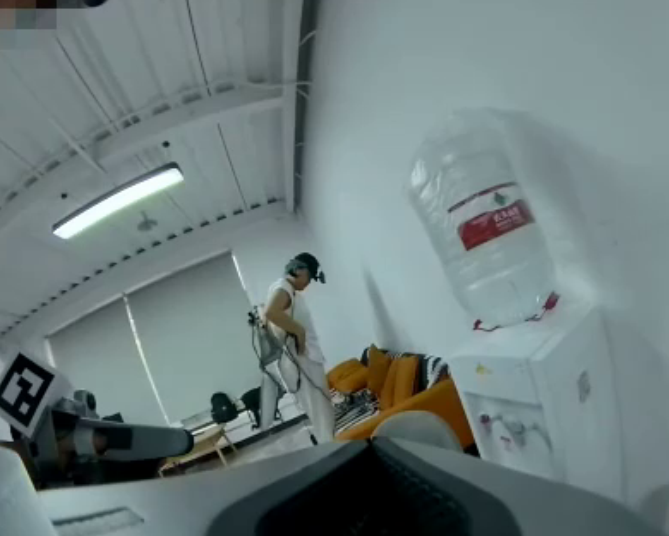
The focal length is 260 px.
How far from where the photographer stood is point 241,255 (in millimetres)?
3305

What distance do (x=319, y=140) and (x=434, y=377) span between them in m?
1.855

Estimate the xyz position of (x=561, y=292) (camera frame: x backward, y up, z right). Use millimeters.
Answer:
(-504, -43, 563)

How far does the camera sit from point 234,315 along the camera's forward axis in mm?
3209

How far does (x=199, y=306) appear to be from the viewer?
124.81 inches

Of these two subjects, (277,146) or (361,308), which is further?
(277,146)

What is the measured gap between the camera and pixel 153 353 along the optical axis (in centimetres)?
294.3

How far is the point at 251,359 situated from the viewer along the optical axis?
122.01 inches

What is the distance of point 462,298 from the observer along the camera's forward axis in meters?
0.577

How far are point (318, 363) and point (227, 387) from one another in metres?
2.038

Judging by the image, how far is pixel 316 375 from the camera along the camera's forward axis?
5.134 ft

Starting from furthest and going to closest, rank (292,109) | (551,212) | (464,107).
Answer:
(292,109) > (464,107) > (551,212)

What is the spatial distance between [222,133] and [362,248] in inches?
63.10

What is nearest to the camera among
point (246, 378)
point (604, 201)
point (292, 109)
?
point (604, 201)

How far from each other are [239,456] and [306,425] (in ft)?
2.671

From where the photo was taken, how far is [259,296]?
10.542ft

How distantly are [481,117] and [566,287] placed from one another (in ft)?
1.607

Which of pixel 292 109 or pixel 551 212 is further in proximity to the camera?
pixel 292 109

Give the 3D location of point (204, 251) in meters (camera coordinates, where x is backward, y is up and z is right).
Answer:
(-3.248, 0.235, -1.642)

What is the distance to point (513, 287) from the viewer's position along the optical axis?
47.5cm

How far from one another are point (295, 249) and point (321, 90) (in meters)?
1.999

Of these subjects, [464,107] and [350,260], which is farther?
[350,260]

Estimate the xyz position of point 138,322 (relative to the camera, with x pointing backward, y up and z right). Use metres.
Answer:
(-3.004, -0.605, -2.567)
